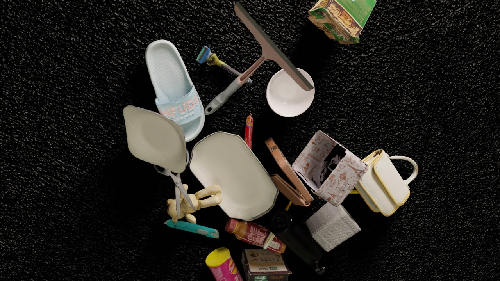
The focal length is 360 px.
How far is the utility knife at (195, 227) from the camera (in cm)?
97.7
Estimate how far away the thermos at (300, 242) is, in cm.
96.9
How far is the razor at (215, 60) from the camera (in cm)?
85.7
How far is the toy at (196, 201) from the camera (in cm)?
91.5
